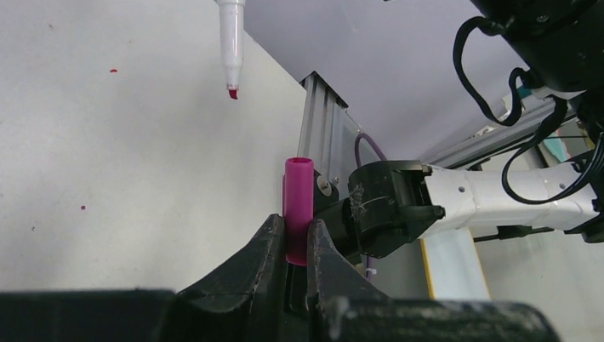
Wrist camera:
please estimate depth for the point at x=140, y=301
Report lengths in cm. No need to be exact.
3
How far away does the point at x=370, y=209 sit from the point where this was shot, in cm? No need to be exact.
35
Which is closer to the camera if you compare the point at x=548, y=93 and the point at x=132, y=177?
point at x=548, y=93
